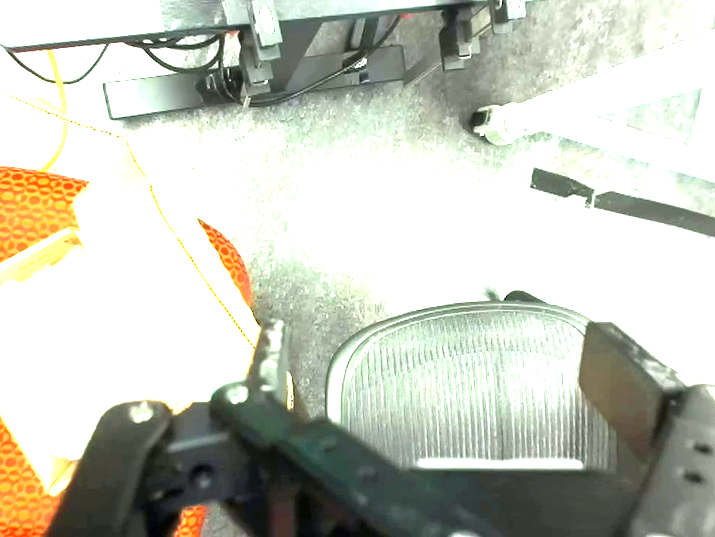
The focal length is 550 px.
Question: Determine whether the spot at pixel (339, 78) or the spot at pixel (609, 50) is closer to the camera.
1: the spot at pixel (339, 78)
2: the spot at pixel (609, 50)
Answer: 1

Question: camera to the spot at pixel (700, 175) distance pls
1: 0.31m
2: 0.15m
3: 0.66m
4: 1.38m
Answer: 4

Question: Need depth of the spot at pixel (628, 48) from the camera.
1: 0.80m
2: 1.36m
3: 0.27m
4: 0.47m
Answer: 2

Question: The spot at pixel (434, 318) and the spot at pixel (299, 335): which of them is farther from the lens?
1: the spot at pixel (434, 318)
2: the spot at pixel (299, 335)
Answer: 2

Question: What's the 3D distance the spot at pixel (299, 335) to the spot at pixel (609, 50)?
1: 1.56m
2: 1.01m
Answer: 2

